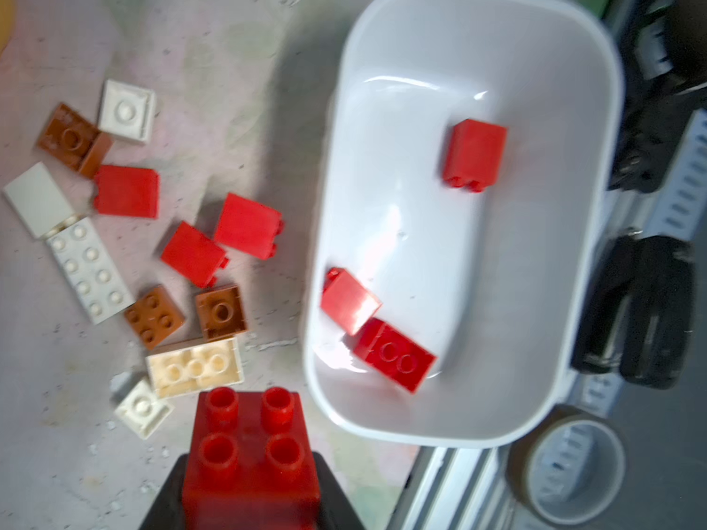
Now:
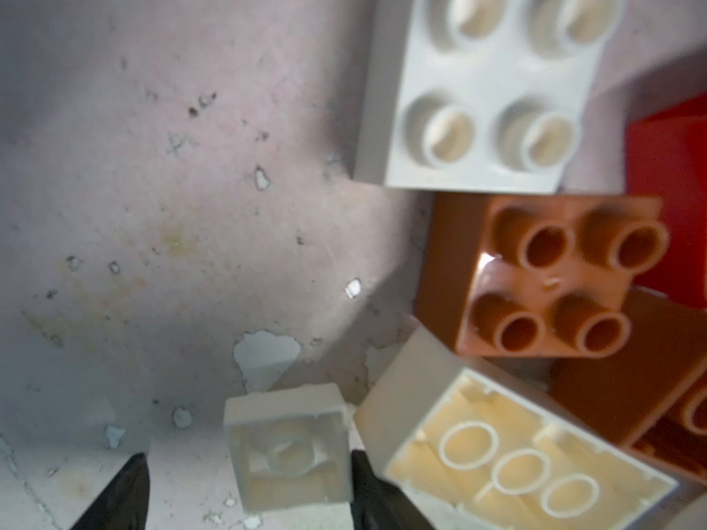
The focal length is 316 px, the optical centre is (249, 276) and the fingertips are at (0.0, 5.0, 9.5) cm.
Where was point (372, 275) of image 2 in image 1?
[131, 338]
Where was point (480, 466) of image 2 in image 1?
[183, 376]
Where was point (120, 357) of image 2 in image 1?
[78, 416]
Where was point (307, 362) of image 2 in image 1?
[134, 375]
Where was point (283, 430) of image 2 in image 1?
[134, 402]
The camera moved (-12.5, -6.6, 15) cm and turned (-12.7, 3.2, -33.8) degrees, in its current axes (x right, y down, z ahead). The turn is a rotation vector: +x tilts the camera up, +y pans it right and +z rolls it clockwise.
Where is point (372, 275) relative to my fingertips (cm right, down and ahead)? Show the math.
In image 1: (131, 338)
Lens distortion: small
Corrected for the turn = (131, 338) rotated by (12.7, -3.2, 33.8) degrees = (116, 189)
Disparity in x = 116 - 372 = -256 px
Pixels from centre = 116 - 249 = -133 px
Depth = (focal length * move right - pixels from centre * move ahead) / disparity = (316 * (-12.5) - (-133) * 15) / (-256) = (-3950 - (-1995)) / (-256) = -1955 / (-256) = 7.6 cm
Right of the camera = (x - centre x) * depth / focal length = (372 - 249) * 7.6 / 316 = 3.0 cm
Down from the camera = (y - centre y) * depth / focal length = (275 - 276) * 7.6 / 316 = 0.0 cm
From the fingertips = (right, down, depth) - fingertips = (3.0, 0.0, 7.6) - (0.0, 5.0, 9.5) = (3.0, -5.0, -1.9) cm
Between the fingers? no
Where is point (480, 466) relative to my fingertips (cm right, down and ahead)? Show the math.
In image 1: (183, 376)
Lens distortion: small
Corrected for the turn = (183, 376) rotated by (12.7, -3.2, 33.8) degrees = (143, 251)
Disparity in x = 143 - 480 = -337 px
Pixels from centre = 143 - 249 = -106 px
Depth = (focal length * move right - pixels from centre * move ahead) / disparity = (316 * (-12.5) - (-106) * 15) / (-337) = (-3950 - (-1590)) / (-337) = -2360 / (-337) = 7.0 cm
Right of the camera ≈ 5.2 cm
Down from the camera ≈ 3.9 cm
From the fingertips = (right, down, depth) - fingertips = (5.2, 3.9, 7.0) - (0.0, 5.0, 9.5) = (5.2, -1.1, -2.5) cm
Between the fingers? no
